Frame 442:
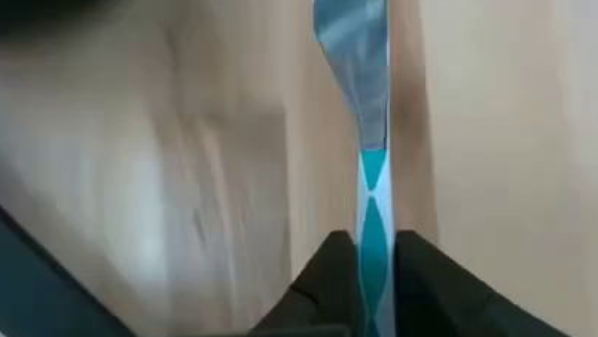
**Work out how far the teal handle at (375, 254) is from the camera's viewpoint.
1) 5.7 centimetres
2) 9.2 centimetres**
2

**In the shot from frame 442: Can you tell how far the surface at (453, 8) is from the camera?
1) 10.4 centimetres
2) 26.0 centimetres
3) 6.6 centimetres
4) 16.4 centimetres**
4

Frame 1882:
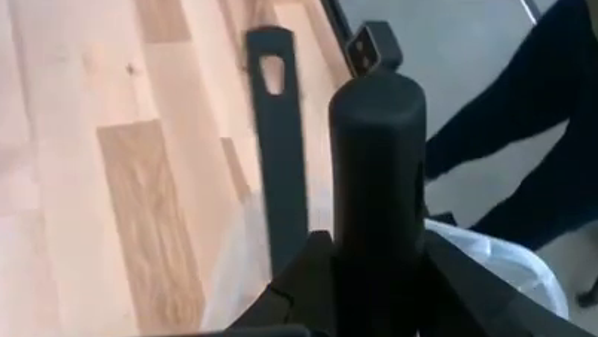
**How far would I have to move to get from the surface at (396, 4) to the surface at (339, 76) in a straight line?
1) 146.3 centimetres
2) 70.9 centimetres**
1

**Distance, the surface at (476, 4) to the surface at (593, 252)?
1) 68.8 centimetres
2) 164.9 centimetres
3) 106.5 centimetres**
3

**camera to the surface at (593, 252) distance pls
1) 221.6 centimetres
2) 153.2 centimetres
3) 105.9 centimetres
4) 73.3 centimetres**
2

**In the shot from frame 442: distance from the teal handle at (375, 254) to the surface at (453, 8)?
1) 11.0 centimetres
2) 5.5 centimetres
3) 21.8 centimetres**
1

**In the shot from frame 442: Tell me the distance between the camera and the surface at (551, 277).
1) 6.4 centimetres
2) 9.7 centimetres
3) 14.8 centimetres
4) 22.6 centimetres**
3

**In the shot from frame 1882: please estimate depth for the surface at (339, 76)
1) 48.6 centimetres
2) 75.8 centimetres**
1

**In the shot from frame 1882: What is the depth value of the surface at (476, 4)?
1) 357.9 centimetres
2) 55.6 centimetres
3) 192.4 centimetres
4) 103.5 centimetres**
3

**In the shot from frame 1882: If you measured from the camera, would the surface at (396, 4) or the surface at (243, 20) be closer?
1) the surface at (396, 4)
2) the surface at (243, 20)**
2

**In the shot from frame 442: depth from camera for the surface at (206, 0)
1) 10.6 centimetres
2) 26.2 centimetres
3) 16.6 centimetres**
3

